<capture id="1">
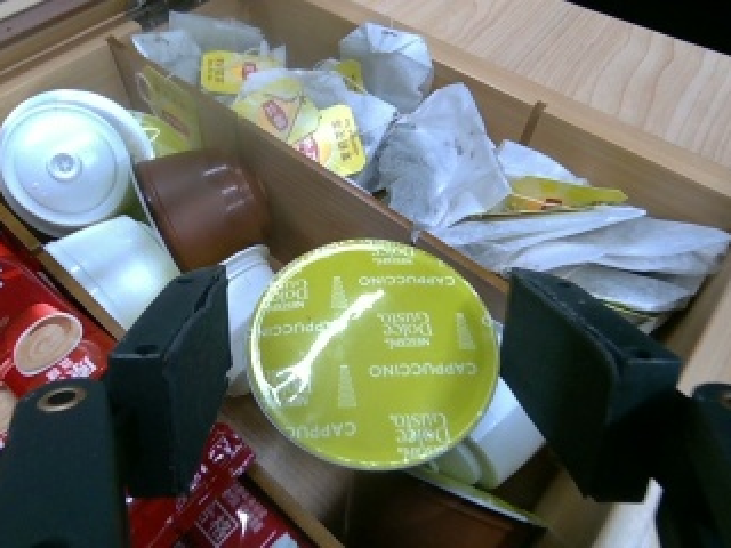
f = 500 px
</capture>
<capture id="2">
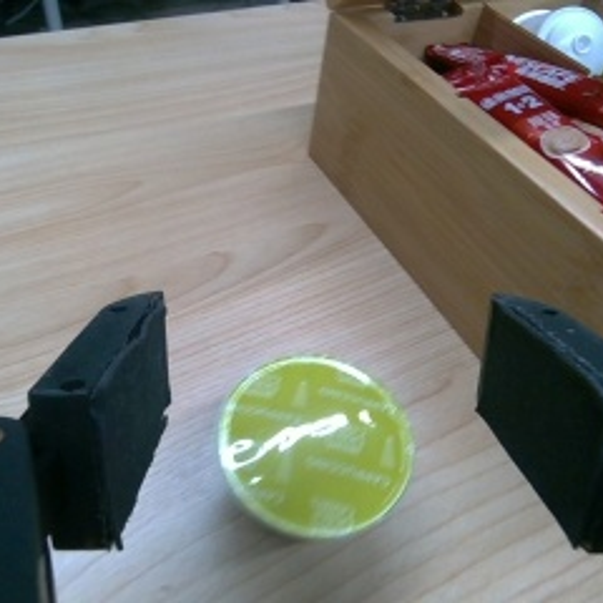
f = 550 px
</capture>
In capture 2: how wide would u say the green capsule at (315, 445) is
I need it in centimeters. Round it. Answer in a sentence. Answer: The span of the green capsule at (315, 445) from edge to edge is 5 centimetres.
